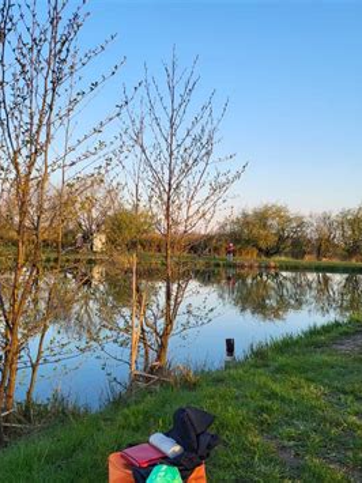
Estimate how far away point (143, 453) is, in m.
2.359
